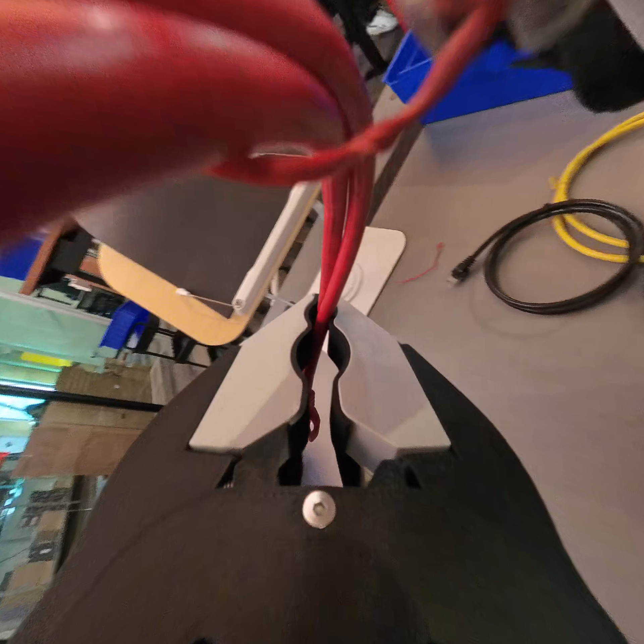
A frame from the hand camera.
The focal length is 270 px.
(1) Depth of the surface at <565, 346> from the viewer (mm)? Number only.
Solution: 239
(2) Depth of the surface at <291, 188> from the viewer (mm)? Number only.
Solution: 330
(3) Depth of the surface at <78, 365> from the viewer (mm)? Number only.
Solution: 3311
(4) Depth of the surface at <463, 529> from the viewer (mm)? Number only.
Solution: 47
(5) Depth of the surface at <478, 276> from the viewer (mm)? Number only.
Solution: 316
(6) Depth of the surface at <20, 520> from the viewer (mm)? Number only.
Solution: 3630
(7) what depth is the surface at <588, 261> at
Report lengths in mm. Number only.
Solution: 248
